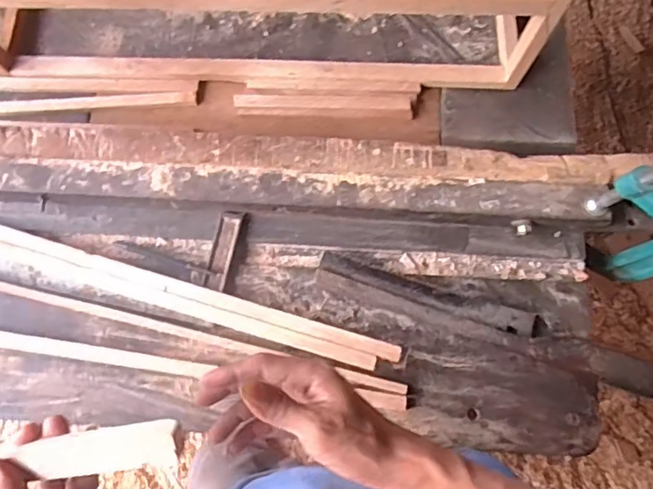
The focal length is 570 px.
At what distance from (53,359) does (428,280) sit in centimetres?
43.8

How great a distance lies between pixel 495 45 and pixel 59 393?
0.683 meters

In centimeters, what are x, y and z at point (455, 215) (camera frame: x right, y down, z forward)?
(14.7, -3.4, 64.9)

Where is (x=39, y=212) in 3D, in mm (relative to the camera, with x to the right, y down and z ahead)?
(-350, -40, 678)

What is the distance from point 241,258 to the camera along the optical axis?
26.53 inches

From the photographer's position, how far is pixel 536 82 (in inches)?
28.37

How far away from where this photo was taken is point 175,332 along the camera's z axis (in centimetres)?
64.6

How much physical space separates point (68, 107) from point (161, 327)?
0.313 meters

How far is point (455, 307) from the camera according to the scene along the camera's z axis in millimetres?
650

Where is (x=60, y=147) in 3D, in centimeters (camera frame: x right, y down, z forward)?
(-31.0, -11.4, 64.4)

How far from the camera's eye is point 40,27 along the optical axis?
73.8 centimetres

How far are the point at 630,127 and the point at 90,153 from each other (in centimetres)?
133.4

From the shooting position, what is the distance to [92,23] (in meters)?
0.739

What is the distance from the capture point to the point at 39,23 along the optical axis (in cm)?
73.7

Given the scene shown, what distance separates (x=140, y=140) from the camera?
0.643 meters

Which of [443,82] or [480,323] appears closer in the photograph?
[480,323]

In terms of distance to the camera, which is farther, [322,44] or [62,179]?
[322,44]

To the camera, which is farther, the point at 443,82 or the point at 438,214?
the point at 443,82

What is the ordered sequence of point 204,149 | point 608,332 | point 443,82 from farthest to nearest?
point 608,332 → point 443,82 → point 204,149

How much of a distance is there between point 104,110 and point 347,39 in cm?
33.3

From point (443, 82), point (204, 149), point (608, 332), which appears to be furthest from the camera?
point (608, 332)

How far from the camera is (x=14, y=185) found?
0.642m

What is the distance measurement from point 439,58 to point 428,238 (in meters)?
0.245
